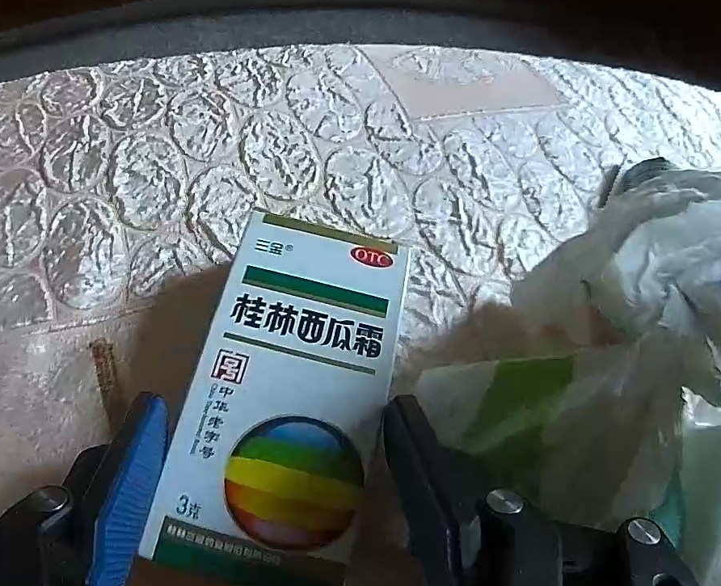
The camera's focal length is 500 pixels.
**Question:** what depth is the white medicine box seen at column 289, row 397 at
No need to be exact.
**Answer:** Roughly 0.11 m.

**Question:** Roughly how far is the spot at column 288, row 415 from the spot at column 426, row 150 in the actual scene? No need to be exact.
**Answer:** Roughly 0.13 m.

**Question:** camera to the spot at column 426, row 150 distance pls
No need to be exact.
**Answer:** Roughly 0.20 m.

